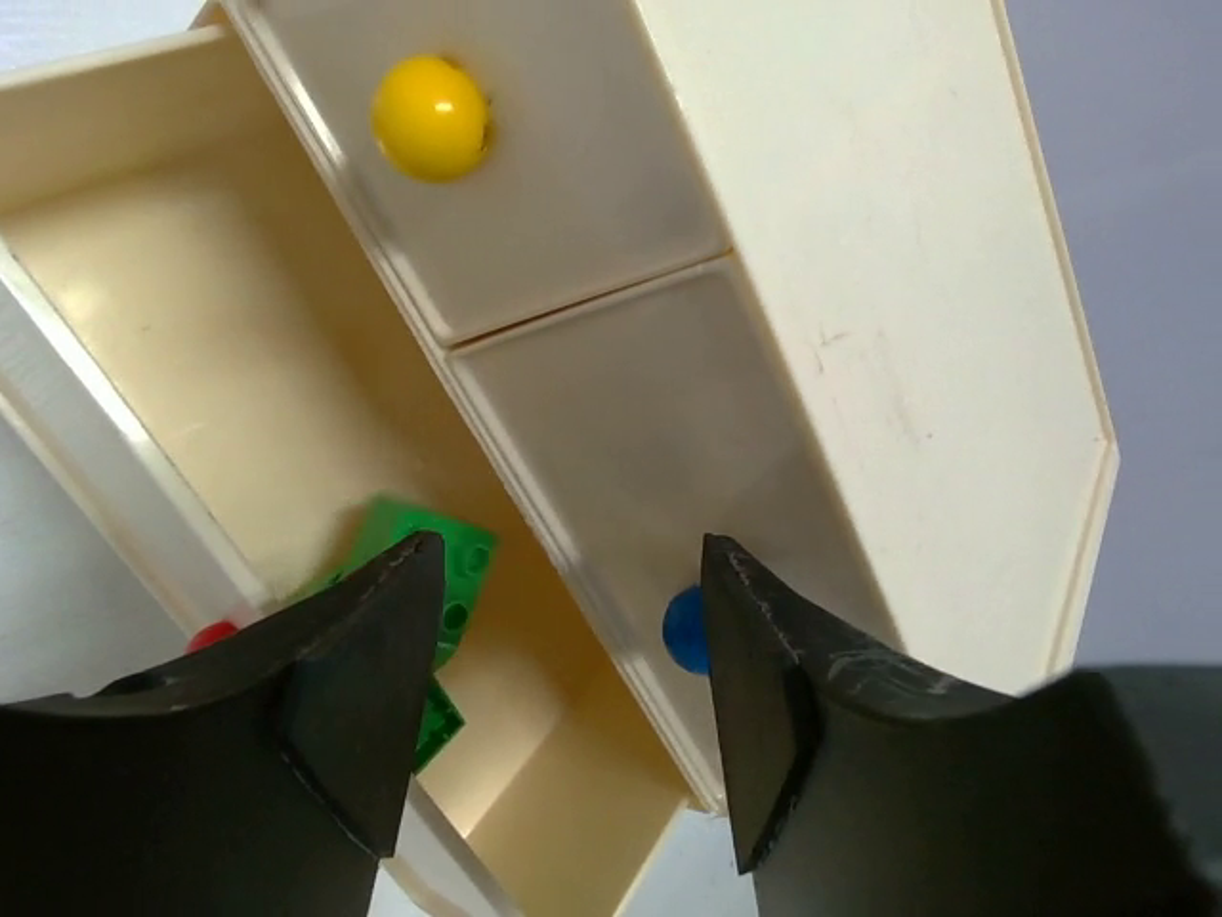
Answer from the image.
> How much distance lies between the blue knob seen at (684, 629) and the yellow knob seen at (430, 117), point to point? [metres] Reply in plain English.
The distance of the blue knob seen at (684, 629) from the yellow knob seen at (430, 117) is about 0.106 metres.
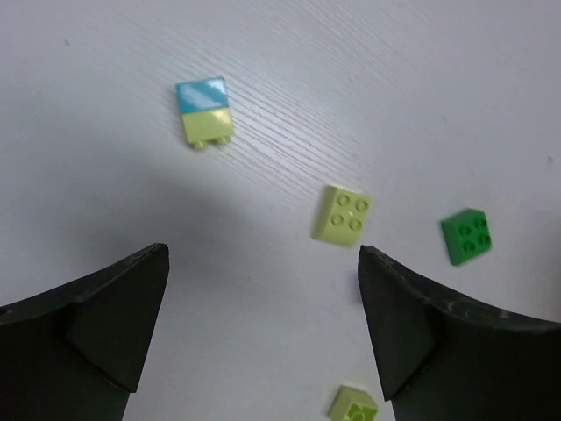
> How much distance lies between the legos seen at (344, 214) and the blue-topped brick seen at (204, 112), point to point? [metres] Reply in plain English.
The distance of the legos seen at (344, 214) from the blue-topped brick seen at (204, 112) is about 0.130 metres.
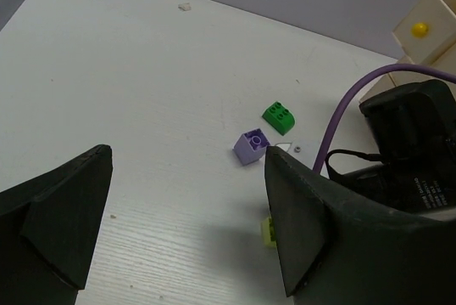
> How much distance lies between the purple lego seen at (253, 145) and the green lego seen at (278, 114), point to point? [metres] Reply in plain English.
The distance of the purple lego seen at (253, 145) from the green lego seen at (278, 114) is about 0.097 metres.
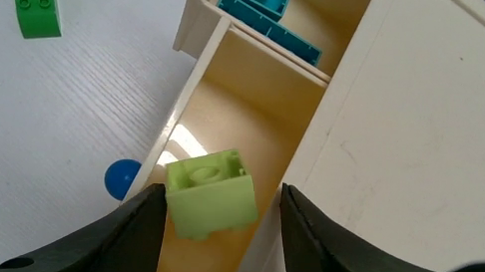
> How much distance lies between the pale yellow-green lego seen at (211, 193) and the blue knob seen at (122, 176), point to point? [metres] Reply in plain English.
The distance of the pale yellow-green lego seen at (211, 193) from the blue knob seen at (122, 176) is about 0.055 metres.
